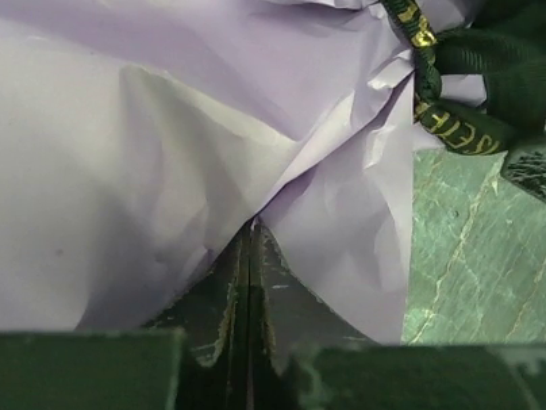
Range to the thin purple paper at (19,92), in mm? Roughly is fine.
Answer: 122
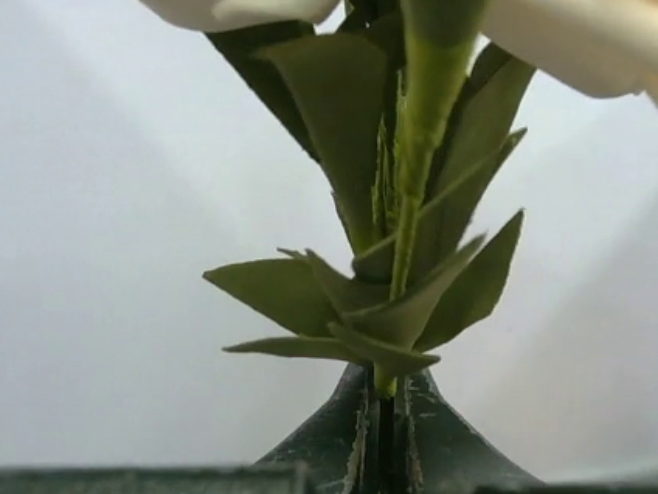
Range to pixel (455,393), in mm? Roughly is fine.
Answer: 917
